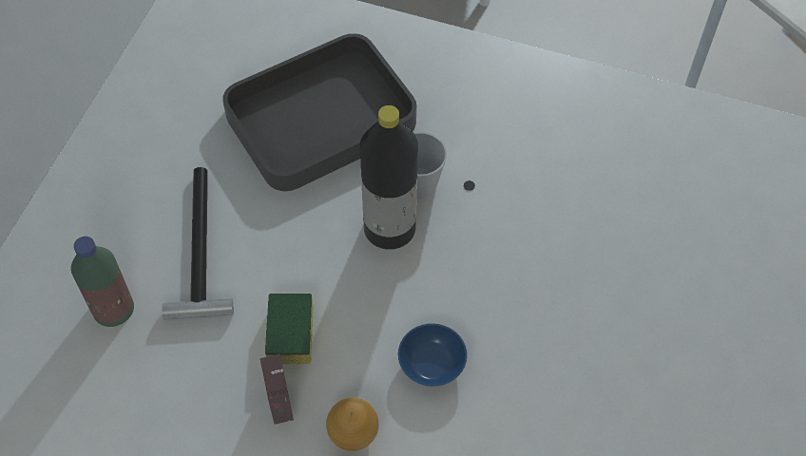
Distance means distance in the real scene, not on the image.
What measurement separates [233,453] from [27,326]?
0.405m

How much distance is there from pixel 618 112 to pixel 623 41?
102.6cm

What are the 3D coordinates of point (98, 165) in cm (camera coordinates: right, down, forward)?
(-53.1, -10.8, 193.4)

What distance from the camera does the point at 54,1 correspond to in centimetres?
303.0

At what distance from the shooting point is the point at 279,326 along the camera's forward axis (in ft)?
5.661

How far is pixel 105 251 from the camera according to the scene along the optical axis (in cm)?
166.2

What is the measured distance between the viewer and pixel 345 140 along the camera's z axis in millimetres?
1963

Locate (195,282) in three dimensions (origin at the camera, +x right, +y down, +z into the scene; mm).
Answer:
(-334, 88, 1783)

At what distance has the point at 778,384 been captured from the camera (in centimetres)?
172.3

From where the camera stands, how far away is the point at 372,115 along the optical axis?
6.535 feet

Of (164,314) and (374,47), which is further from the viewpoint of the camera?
(374,47)

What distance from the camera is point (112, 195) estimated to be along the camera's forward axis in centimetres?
190.2

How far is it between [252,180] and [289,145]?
93mm

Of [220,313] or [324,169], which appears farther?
[324,169]

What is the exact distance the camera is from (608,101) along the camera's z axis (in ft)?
6.615

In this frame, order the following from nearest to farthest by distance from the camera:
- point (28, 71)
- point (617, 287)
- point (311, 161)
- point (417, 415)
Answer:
point (417, 415) < point (617, 287) < point (311, 161) < point (28, 71)

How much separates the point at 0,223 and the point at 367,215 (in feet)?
4.092
